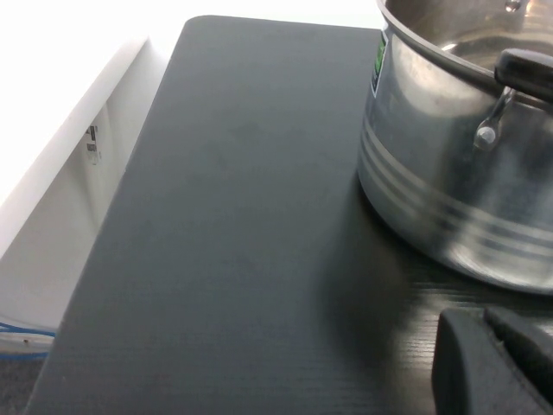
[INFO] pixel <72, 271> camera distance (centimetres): 78.6
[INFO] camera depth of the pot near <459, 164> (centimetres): 26.6
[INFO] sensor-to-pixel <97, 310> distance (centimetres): 25.9
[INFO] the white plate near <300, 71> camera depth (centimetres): not visible
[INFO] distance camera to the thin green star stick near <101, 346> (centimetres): no thin green star stick in this image
